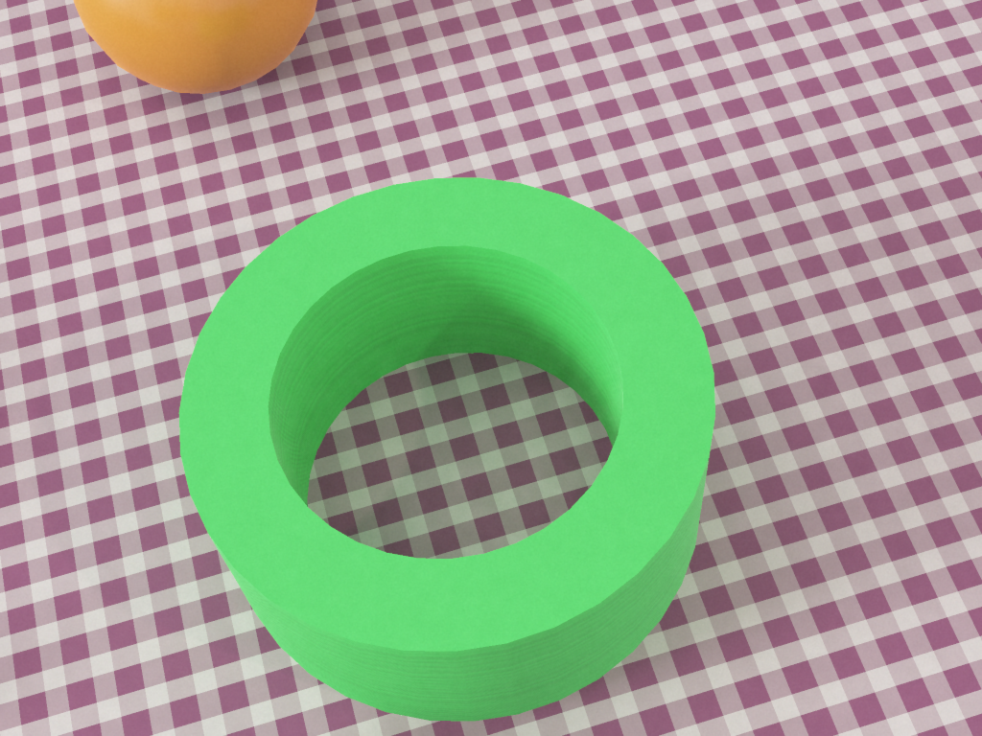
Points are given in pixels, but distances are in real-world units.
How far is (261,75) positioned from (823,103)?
15.6cm

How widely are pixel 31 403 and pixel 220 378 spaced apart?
0.081 meters

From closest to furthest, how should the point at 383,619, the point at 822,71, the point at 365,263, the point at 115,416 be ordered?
the point at 383,619 → the point at 365,263 → the point at 115,416 → the point at 822,71

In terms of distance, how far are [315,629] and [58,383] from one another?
0.409 feet

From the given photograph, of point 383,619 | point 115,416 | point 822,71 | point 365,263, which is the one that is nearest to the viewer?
point 383,619

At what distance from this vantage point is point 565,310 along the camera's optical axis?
1.084ft

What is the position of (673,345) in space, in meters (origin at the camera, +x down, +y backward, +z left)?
(-0.005, -0.310, -0.039)

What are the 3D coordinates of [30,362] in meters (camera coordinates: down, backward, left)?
(-0.001, -0.375, 0.120)

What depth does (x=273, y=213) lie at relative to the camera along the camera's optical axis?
39.4cm

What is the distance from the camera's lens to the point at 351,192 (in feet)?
1.298

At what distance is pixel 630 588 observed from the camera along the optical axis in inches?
11.37

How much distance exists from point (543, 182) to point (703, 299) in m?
0.057

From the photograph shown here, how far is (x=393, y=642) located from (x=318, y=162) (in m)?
0.166

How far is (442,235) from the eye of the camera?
1.075 ft

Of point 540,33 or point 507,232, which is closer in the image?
point 507,232

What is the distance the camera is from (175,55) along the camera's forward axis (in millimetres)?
378

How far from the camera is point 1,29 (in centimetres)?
43.4

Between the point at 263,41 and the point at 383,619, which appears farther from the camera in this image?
the point at 263,41

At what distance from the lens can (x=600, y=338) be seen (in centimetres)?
32.1

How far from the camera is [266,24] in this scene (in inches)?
14.98

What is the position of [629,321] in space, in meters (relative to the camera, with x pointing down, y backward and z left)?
(-0.010, -0.313, -0.030)

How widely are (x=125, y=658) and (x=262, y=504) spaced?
6.5 centimetres

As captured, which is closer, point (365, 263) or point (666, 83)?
point (365, 263)
